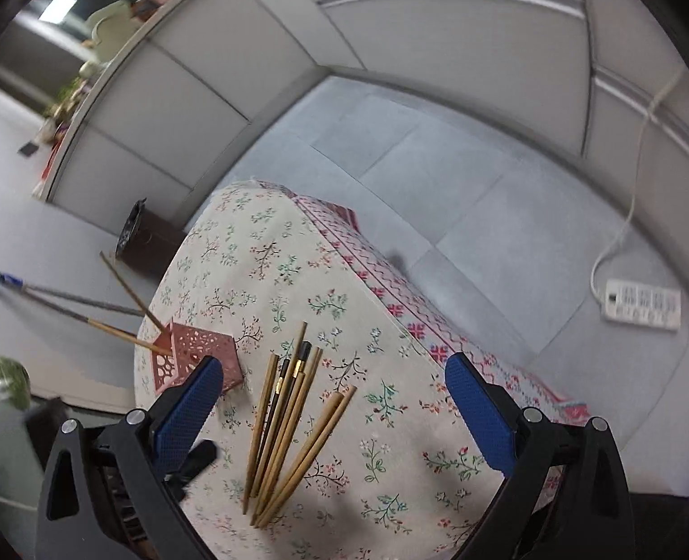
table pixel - (259, 235)
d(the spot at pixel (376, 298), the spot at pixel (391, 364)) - 2.5in
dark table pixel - Dark table not found
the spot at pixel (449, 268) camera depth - 20.2in
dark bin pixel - (142, 237)
